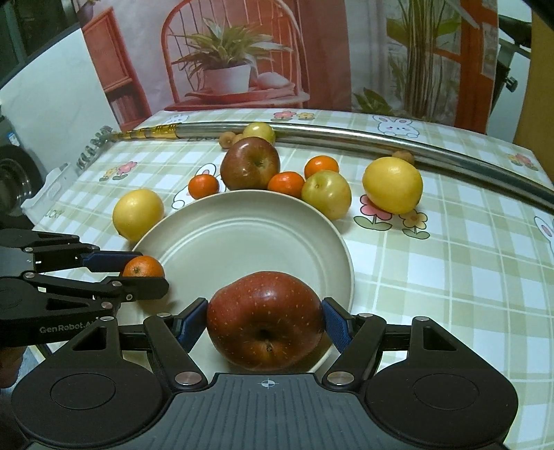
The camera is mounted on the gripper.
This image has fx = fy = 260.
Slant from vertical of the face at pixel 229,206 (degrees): 43
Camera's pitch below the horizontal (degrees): 45
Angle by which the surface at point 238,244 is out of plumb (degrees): 86
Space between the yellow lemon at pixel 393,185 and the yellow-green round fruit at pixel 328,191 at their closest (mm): 20
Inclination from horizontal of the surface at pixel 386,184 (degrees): 50
